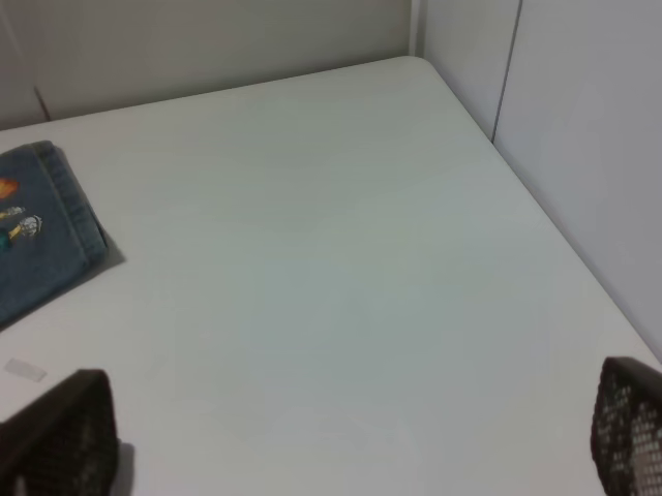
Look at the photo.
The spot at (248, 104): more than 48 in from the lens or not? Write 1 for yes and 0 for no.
0
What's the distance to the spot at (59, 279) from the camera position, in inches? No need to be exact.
20 in.
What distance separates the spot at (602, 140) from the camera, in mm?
461 mm.
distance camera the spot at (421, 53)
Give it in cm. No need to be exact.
80 cm.
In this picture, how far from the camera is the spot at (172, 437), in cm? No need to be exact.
40 cm.
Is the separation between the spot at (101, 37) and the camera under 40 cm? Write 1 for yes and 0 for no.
0
